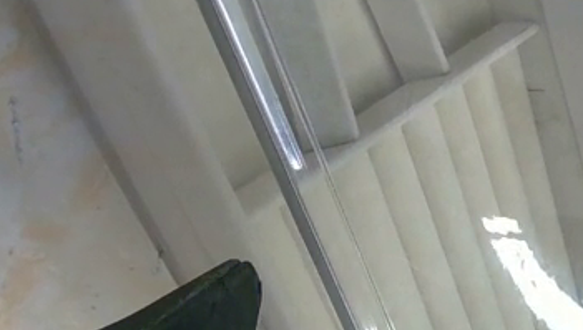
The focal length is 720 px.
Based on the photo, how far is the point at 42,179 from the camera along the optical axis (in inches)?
8.76

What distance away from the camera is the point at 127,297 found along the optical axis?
0.240m

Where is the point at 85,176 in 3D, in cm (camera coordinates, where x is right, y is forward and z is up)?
(-5.8, 22.9, -0.4)

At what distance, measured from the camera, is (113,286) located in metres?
0.238

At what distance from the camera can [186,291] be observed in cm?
12.9

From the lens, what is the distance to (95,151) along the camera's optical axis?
0.229m

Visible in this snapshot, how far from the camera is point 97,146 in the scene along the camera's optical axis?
22.9 centimetres

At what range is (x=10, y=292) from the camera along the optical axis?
0.729 ft

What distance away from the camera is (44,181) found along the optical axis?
0.223m

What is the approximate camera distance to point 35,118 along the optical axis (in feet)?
0.721
